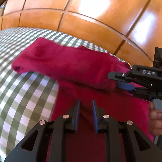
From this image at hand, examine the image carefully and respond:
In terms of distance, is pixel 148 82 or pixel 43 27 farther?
pixel 43 27

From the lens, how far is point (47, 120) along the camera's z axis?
0.098 meters

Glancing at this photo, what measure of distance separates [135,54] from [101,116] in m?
0.597

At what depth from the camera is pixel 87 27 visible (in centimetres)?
40.6

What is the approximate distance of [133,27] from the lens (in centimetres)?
33.0

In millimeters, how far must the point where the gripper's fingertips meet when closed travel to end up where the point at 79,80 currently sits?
52

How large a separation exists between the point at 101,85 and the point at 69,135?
0.396 ft

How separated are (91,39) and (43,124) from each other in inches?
20.26

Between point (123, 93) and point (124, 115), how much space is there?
66 millimetres

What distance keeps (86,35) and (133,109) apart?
48.0 cm

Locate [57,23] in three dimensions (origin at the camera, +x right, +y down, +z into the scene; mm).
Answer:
(-151, -359, 366)

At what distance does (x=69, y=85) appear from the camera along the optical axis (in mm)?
154

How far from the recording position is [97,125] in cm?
6.5

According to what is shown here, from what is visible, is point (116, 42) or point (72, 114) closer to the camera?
point (72, 114)

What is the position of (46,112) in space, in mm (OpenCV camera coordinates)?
(-56, 50, 105)

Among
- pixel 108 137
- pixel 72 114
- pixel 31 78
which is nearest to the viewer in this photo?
pixel 108 137

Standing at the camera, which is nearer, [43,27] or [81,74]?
[81,74]

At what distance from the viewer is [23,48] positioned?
182mm

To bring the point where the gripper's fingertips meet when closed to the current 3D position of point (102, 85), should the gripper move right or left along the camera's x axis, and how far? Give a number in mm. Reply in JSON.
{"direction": "right", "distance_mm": 40}

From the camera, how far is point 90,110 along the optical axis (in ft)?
0.438

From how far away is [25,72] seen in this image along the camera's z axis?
137 millimetres

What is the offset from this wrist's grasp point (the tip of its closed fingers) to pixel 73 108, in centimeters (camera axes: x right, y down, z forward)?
(-1.7, -0.5, -3.4)

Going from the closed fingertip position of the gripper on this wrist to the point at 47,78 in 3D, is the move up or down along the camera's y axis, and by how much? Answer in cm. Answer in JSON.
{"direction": "up", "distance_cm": 4.6}

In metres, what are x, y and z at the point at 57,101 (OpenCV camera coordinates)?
(-0.041, 0.035, 0.127)

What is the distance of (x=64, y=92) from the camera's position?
0.470 feet

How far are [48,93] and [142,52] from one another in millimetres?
662

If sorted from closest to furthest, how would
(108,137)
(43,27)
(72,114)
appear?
1. (108,137)
2. (72,114)
3. (43,27)
